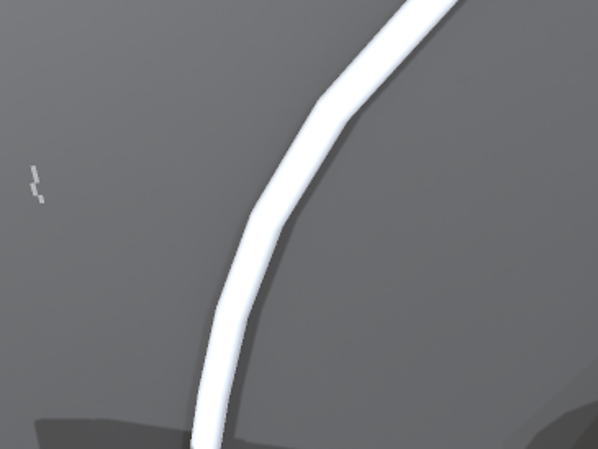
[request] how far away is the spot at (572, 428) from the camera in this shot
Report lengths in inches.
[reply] ~6.8 in.
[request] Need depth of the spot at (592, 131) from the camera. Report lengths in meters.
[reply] ~0.143 m.
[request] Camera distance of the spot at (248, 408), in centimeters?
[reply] ~16.9 cm.
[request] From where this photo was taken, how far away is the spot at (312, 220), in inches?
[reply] ~5.9 in.
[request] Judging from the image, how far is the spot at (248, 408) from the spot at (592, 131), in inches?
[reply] ~2.9 in.
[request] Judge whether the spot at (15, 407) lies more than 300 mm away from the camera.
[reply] No.
